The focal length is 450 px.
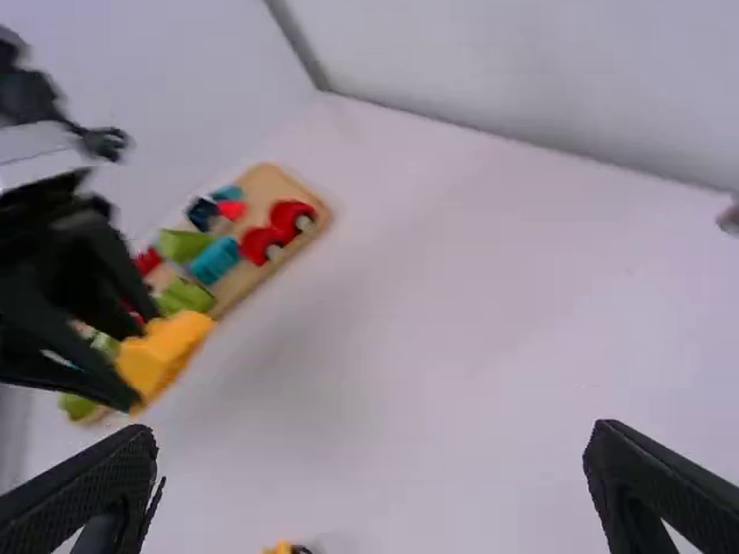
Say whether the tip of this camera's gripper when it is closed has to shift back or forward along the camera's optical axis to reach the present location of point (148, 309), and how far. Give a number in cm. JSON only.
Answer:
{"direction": "forward", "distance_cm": 13.9}

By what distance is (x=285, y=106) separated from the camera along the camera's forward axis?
83.6 centimetres

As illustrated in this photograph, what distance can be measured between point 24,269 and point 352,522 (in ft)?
0.76

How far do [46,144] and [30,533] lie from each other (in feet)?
0.56

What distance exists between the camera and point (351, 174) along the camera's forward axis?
1.919 feet

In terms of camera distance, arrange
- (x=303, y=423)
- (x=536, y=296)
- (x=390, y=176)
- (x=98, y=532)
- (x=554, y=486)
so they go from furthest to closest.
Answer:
(x=390, y=176)
(x=303, y=423)
(x=536, y=296)
(x=554, y=486)
(x=98, y=532)

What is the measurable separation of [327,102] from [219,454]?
0.62 m

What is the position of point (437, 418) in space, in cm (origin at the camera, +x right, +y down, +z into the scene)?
(4.5, 9.3, 30.9)

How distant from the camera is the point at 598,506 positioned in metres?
0.09

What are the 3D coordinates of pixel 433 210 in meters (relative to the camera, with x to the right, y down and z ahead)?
(0.063, -0.073, 0.459)

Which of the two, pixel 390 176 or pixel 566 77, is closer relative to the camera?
pixel 566 77

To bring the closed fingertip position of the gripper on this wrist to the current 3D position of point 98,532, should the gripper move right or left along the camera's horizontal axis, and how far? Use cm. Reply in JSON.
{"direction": "left", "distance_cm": 5.0}

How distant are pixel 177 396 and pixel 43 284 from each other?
0.874ft

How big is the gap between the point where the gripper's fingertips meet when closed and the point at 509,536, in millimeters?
196

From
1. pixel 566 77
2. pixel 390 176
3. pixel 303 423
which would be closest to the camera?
pixel 303 423

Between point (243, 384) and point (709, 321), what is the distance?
14.34 inches

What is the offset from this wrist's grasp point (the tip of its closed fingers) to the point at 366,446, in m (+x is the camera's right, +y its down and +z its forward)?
(-0.004, 0.081, 0.226)

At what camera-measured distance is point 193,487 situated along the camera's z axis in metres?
0.37

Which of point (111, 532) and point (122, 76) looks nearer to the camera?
point (111, 532)

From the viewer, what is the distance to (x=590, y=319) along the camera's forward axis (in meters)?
0.30

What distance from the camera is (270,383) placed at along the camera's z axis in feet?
1.33

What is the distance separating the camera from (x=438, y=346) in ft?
1.14

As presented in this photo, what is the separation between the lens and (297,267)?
505 millimetres

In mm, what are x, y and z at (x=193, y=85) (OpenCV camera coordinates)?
(-294, -326, 744)

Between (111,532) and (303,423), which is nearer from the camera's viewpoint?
(111,532)

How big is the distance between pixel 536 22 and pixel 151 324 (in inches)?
14.98

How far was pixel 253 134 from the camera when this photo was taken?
2.713ft
